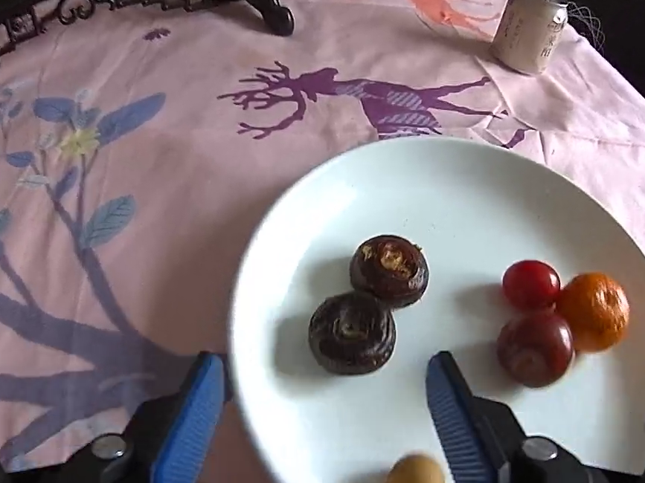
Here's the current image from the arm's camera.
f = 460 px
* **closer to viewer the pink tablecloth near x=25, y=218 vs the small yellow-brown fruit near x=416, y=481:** The small yellow-brown fruit.
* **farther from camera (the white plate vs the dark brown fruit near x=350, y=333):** The white plate.
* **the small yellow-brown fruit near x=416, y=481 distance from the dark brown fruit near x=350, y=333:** 7.2 cm.
